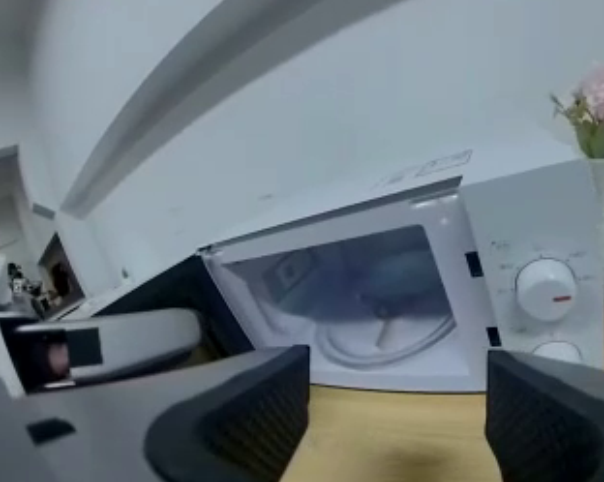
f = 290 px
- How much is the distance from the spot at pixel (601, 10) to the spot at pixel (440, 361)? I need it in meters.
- roughly 0.714 m
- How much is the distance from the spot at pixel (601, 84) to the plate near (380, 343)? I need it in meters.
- roughly 0.414 m
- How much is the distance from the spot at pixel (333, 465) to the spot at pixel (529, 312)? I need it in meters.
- roughly 0.280 m
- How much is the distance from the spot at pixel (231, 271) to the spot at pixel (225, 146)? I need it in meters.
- roughly 0.711 m
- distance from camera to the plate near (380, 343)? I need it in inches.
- The camera is 15.0 in from the plate near (380, 343).
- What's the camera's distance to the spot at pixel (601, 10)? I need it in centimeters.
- It's about 26.2 cm away.
